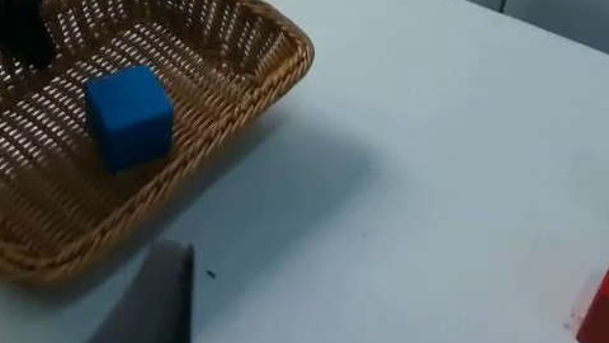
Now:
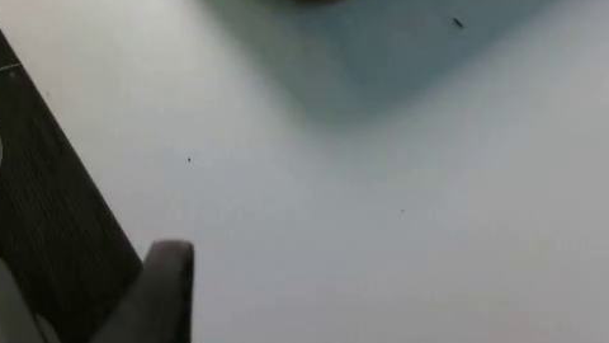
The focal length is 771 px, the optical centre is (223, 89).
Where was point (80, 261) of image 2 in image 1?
out of view
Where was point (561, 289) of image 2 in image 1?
out of view
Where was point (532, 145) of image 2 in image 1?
out of view
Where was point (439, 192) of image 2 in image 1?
out of view
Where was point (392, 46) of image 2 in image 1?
hidden
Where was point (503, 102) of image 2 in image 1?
out of view
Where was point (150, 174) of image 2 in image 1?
out of view
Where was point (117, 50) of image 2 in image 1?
out of view
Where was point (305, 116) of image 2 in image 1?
out of view
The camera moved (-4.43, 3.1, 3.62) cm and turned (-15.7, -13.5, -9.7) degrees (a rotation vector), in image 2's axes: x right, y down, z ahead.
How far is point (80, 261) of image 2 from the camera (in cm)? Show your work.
Match in image 1: out of view, so can't triangulate
Estimated depth ≈ 123.3 cm
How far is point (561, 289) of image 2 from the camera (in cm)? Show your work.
Match in image 1: out of view, so can't triangulate
Estimated depth ≈ 39.2 cm
